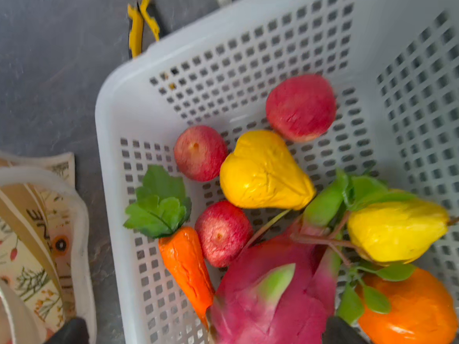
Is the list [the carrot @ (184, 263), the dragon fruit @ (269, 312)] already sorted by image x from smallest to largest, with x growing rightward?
yes
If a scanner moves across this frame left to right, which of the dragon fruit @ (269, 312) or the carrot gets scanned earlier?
the carrot
